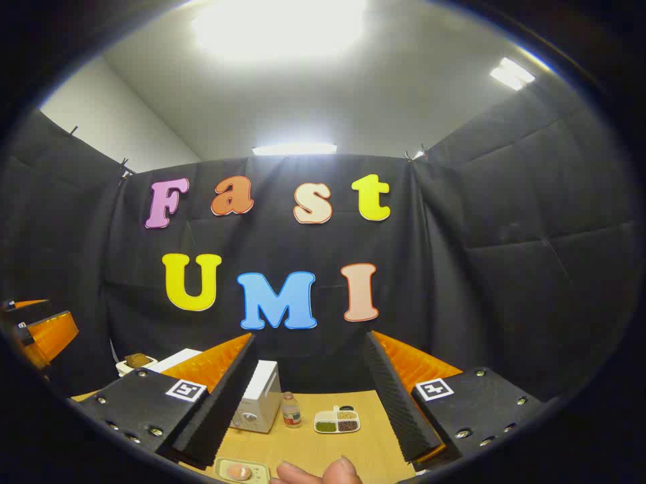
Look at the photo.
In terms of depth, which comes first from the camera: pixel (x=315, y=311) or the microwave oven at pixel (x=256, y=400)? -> Looks like the microwave oven at pixel (x=256, y=400).
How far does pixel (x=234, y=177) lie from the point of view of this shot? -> Pixel (x=234, y=177) sits about 98.6 cm away.
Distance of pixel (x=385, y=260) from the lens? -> Close to 93.6 cm.
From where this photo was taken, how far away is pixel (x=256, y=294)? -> Pixel (x=256, y=294) sits about 83.0 cm away.
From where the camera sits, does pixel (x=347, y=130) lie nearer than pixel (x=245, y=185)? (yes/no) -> no
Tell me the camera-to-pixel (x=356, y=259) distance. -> About 92.2 cm.
